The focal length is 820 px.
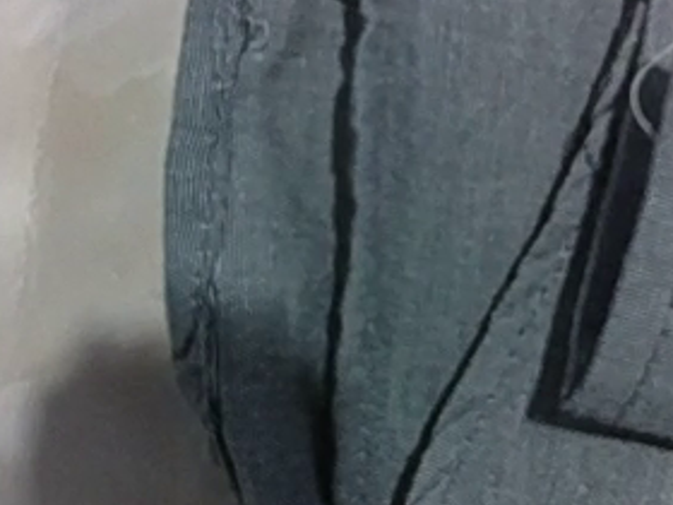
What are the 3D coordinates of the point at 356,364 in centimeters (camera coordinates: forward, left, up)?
(9.4, -0.2, -1.3)

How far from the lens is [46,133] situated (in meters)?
0.10

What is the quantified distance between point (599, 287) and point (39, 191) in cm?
7.2

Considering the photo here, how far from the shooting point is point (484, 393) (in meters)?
0.10

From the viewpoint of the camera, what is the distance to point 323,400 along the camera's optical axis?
3.67 inches

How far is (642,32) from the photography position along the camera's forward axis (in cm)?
10.1

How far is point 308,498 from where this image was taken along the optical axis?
9.2 centimetres

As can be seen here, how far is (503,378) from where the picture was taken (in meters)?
0.10

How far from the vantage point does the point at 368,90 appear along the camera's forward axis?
0.10 metres

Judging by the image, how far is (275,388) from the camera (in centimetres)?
9.4

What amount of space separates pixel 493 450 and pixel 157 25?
7.0 centimetres

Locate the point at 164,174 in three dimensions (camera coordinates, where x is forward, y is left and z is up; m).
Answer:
(0.102, 0.022, 0.010)

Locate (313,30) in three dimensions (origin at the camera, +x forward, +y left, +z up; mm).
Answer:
(100, 3, 28)

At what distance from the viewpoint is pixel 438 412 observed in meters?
0.09

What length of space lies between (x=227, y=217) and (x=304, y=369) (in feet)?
0.07

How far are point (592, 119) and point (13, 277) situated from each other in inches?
3.00
